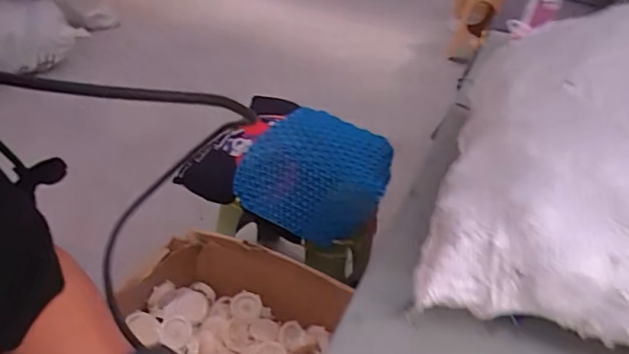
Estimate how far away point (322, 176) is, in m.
1.07
